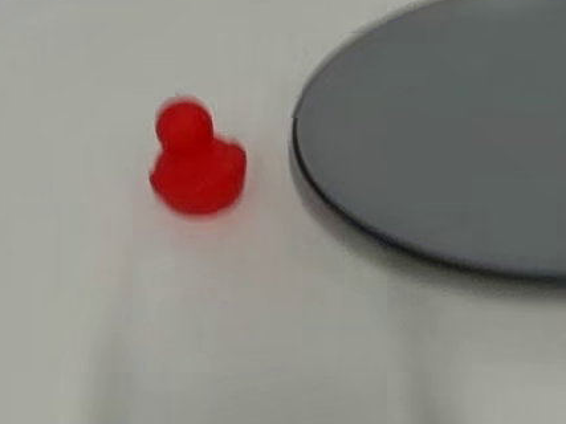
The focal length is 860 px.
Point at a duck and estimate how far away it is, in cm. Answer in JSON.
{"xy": [195, 159], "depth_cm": 37.9}
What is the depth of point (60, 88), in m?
0.512
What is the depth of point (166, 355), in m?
0.328
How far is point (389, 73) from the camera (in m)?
0.421
